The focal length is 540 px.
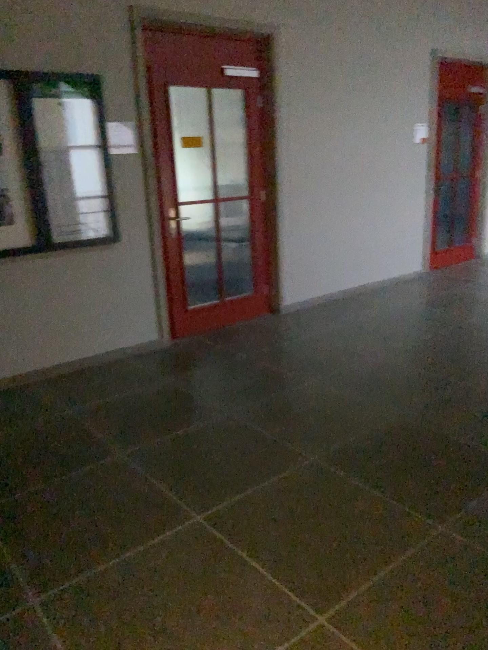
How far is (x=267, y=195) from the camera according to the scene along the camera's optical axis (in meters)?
4.94

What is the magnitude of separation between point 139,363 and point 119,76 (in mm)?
2043

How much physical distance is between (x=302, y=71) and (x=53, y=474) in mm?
3808

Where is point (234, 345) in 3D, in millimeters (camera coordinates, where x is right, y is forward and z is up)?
(-72, 4309, -218)

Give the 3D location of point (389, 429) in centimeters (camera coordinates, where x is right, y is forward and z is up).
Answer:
(78, 290, -59)

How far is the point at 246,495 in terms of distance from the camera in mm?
2381

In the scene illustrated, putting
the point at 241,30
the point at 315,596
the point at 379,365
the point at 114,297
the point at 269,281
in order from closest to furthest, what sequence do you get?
1. the point at 315,596
2. the point at 379,365
3. the point at 114,297
4. the point at 241,30
5. the point at 269,281

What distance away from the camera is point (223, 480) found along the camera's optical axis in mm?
2504

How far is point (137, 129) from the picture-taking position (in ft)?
13.0

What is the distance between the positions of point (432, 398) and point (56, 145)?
9.53 feet

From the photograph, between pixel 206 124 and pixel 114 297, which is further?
pixel 206 124

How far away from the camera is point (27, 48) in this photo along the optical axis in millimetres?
3408

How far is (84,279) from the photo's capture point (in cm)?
394

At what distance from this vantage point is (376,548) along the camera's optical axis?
2.02 metres

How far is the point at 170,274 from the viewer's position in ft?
14.5

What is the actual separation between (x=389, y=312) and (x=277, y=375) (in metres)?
1.75

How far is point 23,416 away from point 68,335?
34.2 inches

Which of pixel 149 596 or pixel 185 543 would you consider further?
pixel 185 543

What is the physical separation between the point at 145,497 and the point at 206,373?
146cm

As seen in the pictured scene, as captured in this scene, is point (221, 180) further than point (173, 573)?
Yes

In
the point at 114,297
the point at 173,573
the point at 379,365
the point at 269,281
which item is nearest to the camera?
the point at 173,573

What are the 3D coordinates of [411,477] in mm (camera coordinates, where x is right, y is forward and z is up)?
(761, 2449, -719)

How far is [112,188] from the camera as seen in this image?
13.0 feet
